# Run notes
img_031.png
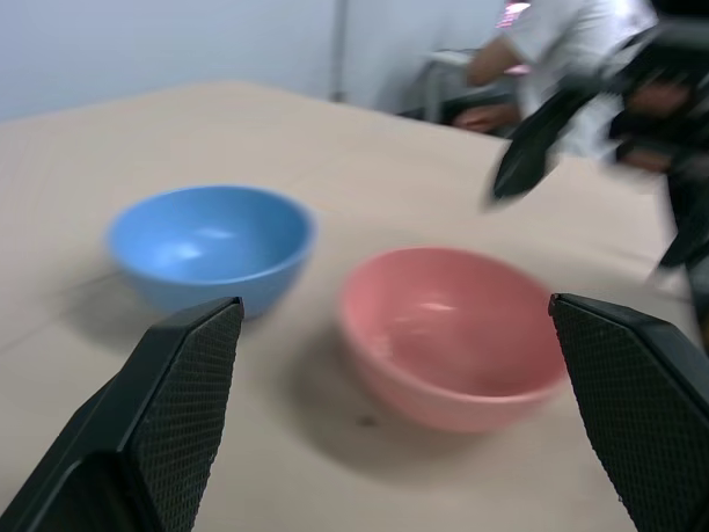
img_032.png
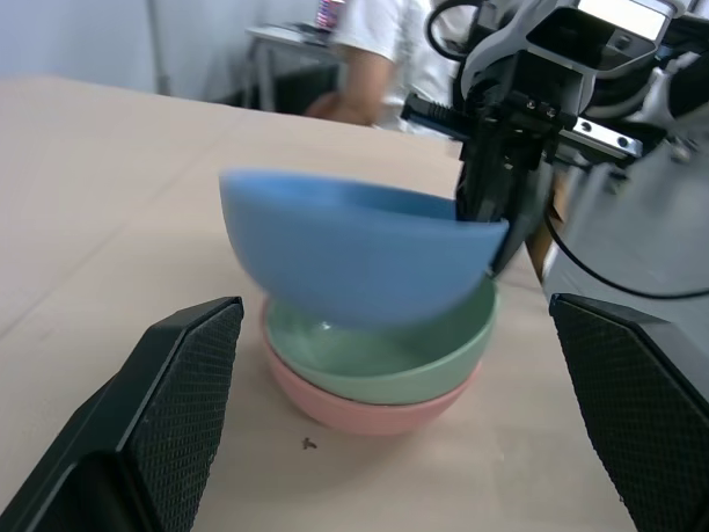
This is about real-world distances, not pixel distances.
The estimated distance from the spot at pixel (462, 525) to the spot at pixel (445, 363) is 0.092 meters.
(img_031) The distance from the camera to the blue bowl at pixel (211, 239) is 0.360 meters.
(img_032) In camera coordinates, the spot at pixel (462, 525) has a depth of 0.228 meters.
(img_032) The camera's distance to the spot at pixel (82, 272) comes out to 0.351 meters.
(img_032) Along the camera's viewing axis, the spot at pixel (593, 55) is 0.188 meters out.
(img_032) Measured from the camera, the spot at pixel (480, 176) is 0.229 meters away.
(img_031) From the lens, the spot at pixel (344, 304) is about 0.251 meters away.
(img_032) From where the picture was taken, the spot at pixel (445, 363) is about 0.205 meters away.
